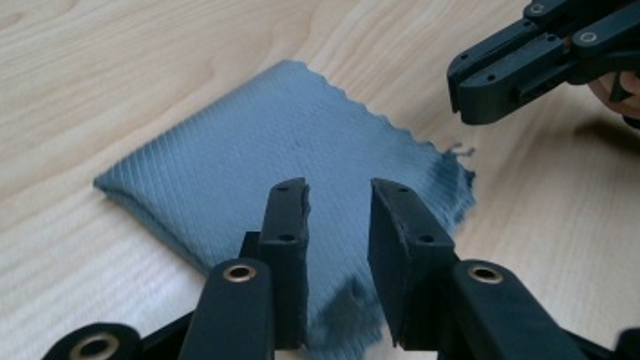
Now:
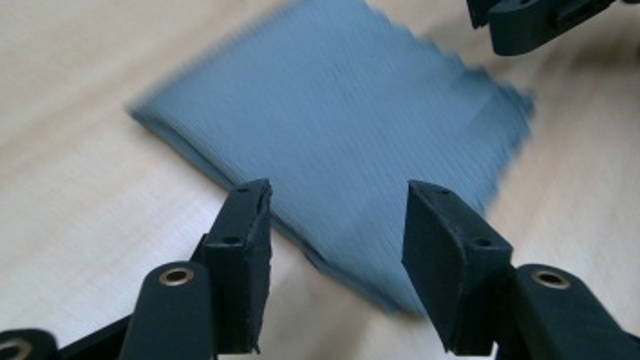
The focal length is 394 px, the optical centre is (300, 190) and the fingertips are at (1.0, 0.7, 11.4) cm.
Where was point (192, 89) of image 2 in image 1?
[156, 160]
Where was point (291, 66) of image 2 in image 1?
[253, 139]
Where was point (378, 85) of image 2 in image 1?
[334, 160]
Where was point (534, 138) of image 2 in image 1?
[476, 210]
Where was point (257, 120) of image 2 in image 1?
[218, 191]
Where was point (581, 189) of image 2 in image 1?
[516, 257]
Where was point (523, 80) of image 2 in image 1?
[467, 156]
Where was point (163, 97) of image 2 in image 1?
[128, 168]
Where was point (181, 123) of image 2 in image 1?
[145, 196]
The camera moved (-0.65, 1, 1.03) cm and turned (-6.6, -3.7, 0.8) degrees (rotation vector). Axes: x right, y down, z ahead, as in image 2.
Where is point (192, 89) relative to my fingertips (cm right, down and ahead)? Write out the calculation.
In image 1: (156, 160)
Lens distortion: small
With the camera's turn undone = (156, 160) rotated by (6.6, 3.7, -0.8) degrees = (182, 117)
Shift in y = 117 - 89 = 28 px
Pixels from centre = 117 - 190 = -73 px
Depth = (focal length · move down - pixels from centre · move ahead) / shift = (394 · 1 - (-73) · 1.03) / 28 = (394 - (-75.19)) / 28 = 469.19 / 28 = 16.8 cm
Right of the camera = (x - centre x) · depth / focal length = (192 - 300) · 16.8 / 394 = -4.6 cm
Down from the camera = (y - centre y) · depth / focal length = (89 - 190) · 16.8 / 394 = -4.3 cm
From the fingertips = (right, down, depth) - fingertips = (-4.6, -4.3, 16.8) - (1.0, 0.7, 11.4) = (-5.6, -5.0, 5.4) cm
Between the fingers? no
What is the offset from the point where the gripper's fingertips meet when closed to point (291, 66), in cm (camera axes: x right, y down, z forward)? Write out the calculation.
In image 1: (253, 139)
Lens distortion: small
With the camera's turn undone = (253, 139) rotated by (6.6, 3.7, -0.8) degrees = (277, 93)
Shift in y = 93 - 66 = 27 px
Pixels from centre = 93 - 190 = -97 px
Depth = (focal length · move down - pixels from centre · move ahead) / shift = (394 · 1 - (-97) · 1.03) / 27 = (394 - (-99.91)) / 27 = 493.91 / 27 = 18.3 cm
Right of the camera = (x - centre x) · depth / focal length = (291 - 300) · 18.3 / 394 = -0.4 cm
Down from the camera = (y - centre y) · depth / focal length = (66 - 190) · 18.3 / 394 = -5.8 cm
From the fingertips = (right, down, depth) - fingertips = (-0.4, -5.8, 18.3) - (1.0, 0.7, 11.4) = (-1.4, -6.5, 6.9) cm
Between the fingers? no
